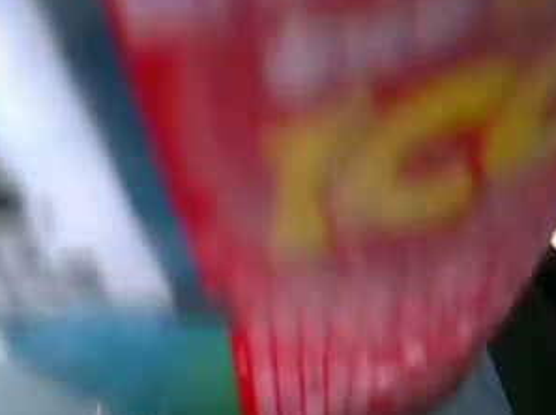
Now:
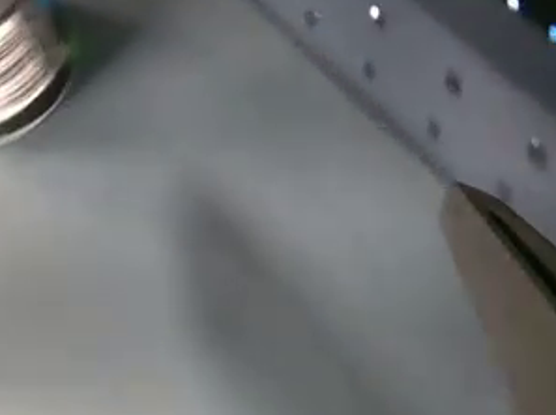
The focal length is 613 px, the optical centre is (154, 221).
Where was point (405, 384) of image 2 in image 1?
out of view
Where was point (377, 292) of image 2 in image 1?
out of view
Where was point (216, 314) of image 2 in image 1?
out of view
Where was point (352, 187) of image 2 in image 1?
out of view
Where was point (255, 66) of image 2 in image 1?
out of view
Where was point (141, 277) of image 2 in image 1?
out of view
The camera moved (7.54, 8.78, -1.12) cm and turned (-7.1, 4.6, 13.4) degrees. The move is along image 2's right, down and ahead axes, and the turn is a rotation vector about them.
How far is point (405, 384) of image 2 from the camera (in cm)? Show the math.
Match in image 1: out of view, so can't triangulate
Estimated depth ~ 16.1 cm
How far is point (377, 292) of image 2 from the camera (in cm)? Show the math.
Match in image 1: out of view, so can't triangulate
Estimated depth ~ 17.0 cm
